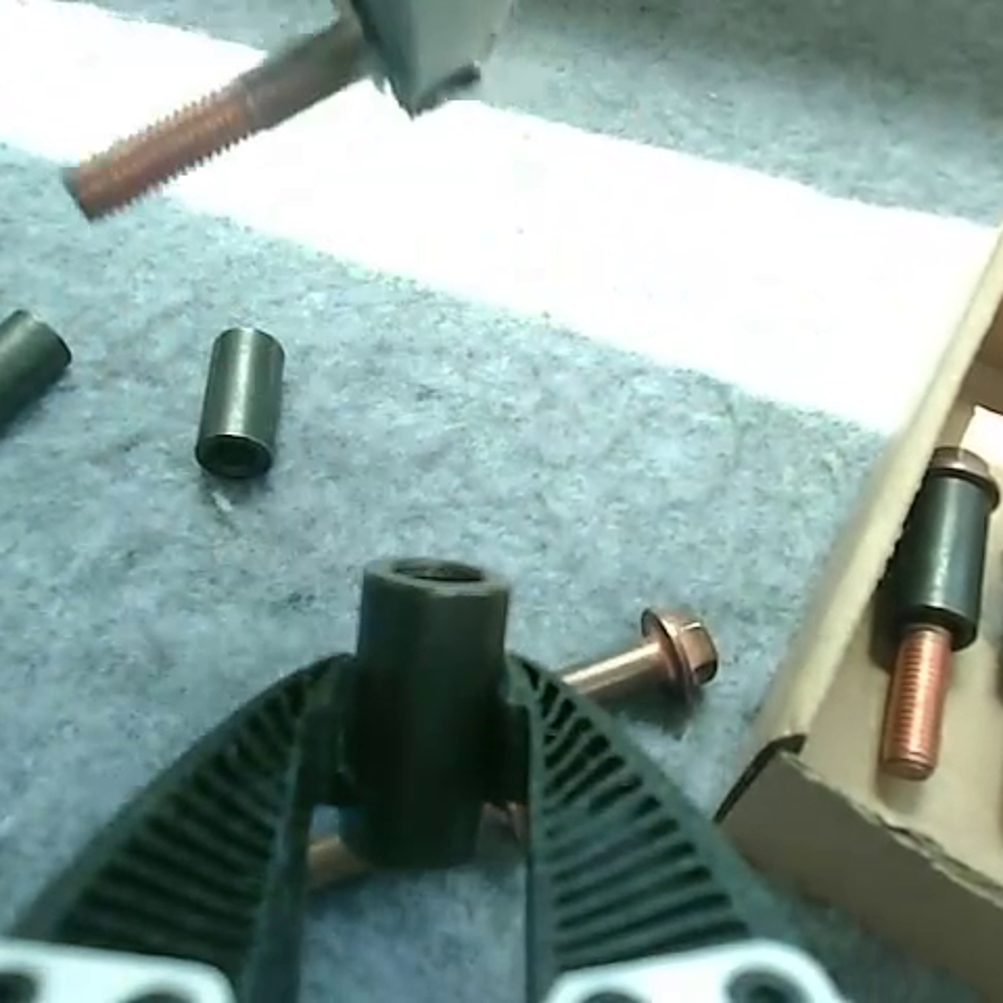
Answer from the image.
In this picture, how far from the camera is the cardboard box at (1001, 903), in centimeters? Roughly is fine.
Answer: 13 centimeters
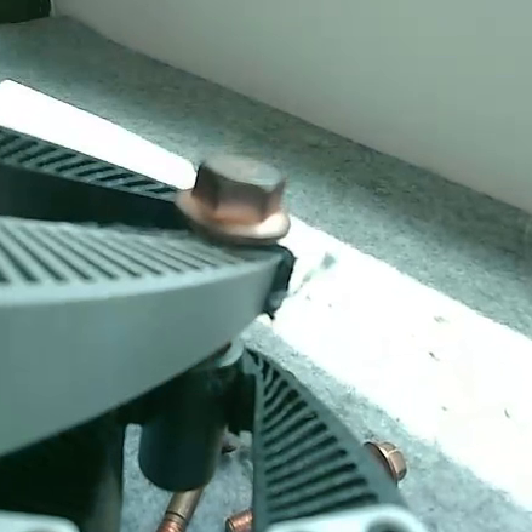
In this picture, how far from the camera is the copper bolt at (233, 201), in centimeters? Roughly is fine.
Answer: 10 centimeters
